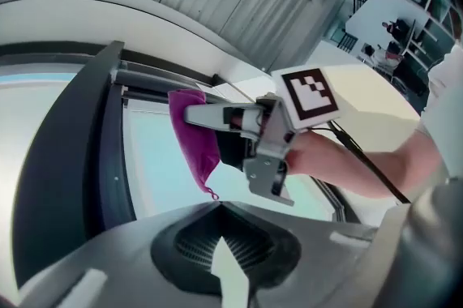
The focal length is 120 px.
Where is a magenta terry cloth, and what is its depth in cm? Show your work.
Location: (197, 141)
Edge pixels: (181, 148), (215, 140)
Size in pixels = √((215 − 181)² + (148 − 140)²) = 35 px
Physical size ≈ 4.9 cm
Depth = focal length × physical size / size in pixels = 120 × 4.9 / 35 = 16.8 cm
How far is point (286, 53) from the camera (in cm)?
178.2
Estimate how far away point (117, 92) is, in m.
0.23
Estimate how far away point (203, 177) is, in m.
0.16
